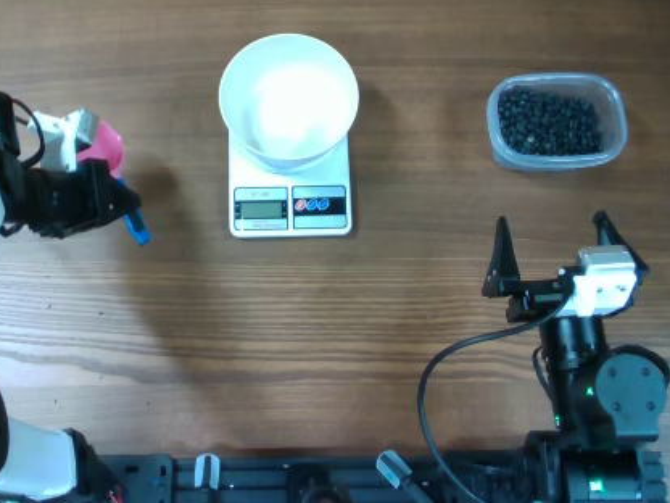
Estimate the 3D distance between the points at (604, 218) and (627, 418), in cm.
22.3
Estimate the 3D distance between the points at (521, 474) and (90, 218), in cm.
49.5
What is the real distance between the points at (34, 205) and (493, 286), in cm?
45.4
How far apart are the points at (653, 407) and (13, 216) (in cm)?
58.5
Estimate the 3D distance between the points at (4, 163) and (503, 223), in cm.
47.3
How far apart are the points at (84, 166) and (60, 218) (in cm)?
5.9
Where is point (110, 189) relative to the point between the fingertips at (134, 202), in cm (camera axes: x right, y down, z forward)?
-2.1, -1.4, -3.3
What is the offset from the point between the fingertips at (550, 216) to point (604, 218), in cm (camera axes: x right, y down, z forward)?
4.9, 0.2, -1.4
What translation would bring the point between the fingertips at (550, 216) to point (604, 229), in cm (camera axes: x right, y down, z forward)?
4.9, 1.3, -1.5
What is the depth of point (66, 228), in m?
0.781
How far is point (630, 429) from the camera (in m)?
0.573
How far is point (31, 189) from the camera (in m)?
0.719
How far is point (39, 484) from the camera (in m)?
0.611
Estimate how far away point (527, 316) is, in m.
0.718
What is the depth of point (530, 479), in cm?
70.1
